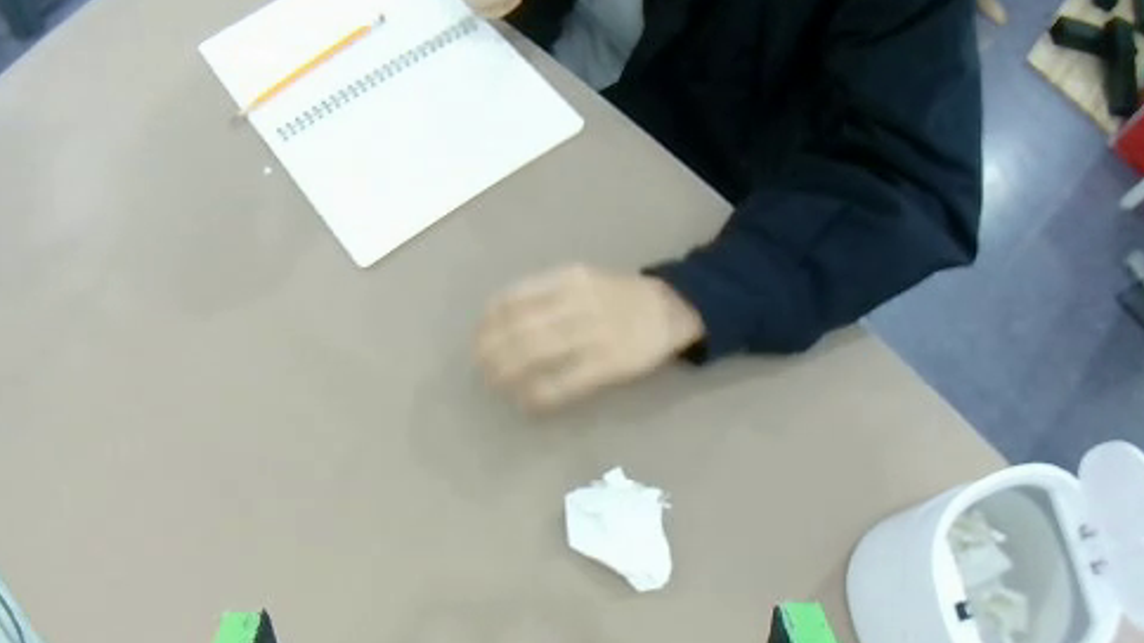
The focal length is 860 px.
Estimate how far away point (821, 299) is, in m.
0.578
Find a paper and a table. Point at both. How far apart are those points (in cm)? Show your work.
Paper: at (620, 528), depth ≈ 56.9 cm
Table: at (128, 381), depth ≈ 56.6 cm
Offset across the image ≈ 37.3 cm
Depth offset = 56.9 − 56.6 = 0.3 cm
Total distance = √(offset across the image² + depth offset²) = √(37.3² + 0.3²) = 37.3 cm
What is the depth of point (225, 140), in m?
0.624
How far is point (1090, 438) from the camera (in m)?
1.654
